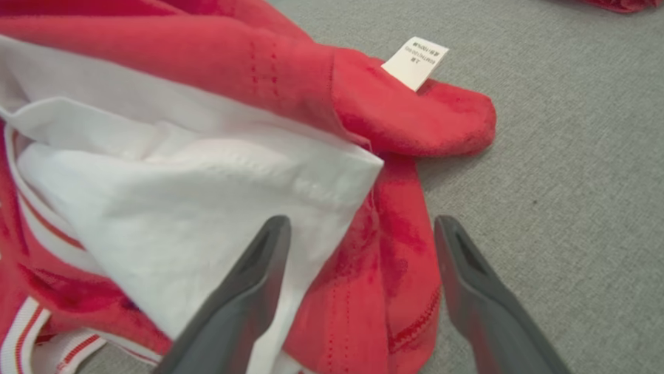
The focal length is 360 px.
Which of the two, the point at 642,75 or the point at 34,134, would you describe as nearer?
the point at 34,134

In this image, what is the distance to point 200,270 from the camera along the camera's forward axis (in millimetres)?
105

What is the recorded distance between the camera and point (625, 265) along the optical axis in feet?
0.487

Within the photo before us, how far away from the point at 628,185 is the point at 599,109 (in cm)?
5.6

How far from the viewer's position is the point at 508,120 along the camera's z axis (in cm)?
20.6

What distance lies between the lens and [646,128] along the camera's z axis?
19.1 cm

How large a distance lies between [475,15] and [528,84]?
93 millimetres

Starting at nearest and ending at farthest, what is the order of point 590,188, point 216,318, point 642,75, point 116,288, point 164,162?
1. point 216,318
2. point 164,162
3. point 116,288
4. point 590,188
5. point 642,75

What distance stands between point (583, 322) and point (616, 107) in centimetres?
13.7

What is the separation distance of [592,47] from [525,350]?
0.853 ft

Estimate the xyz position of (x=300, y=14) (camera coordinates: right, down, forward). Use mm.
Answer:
(-30, -165, 355)

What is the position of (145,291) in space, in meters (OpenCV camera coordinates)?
(-0.053, 0.030, 0.103)

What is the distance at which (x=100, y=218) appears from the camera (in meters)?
0.101

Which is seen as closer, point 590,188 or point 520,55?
point 590,188

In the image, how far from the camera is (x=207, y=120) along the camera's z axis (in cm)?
10.5

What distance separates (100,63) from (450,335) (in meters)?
0.148

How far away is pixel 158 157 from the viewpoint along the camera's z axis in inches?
4.13

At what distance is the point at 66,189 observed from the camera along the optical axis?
0.340ft

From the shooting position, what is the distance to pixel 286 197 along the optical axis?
10.6 centimetres

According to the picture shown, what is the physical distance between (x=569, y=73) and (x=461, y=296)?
0.707ft

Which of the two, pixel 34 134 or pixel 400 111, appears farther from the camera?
pixel 400 111

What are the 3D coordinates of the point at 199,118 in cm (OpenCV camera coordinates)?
(-3.7, -1.9, 10.4)

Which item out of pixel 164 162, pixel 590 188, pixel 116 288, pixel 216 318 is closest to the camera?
pixel 216 318
